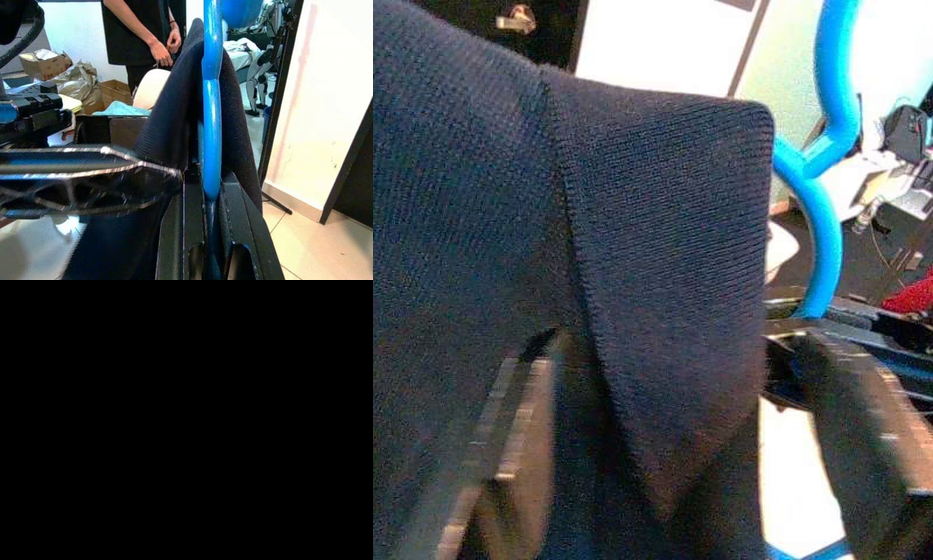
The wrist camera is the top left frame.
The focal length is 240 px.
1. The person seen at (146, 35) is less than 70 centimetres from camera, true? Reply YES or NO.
NO.
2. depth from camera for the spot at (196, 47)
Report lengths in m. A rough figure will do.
Roughly 0.09 metres.
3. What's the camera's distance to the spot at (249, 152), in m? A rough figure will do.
I'd estimate 0.11 metres.
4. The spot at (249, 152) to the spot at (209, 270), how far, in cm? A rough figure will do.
About 6 centimetres.
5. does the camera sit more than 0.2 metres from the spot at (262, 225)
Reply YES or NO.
NO.
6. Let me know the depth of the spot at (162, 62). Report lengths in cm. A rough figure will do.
Maybe 110 centimetres.
